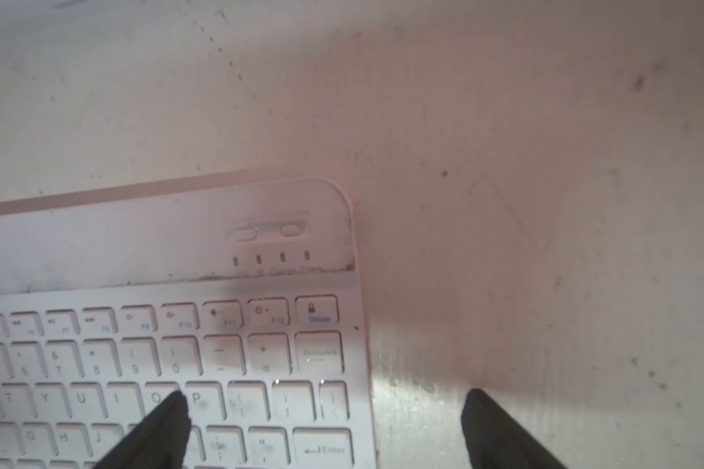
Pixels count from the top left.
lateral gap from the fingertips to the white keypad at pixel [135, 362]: Left by 7.7 centimeters.
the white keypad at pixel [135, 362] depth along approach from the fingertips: 2.6 centimeters.
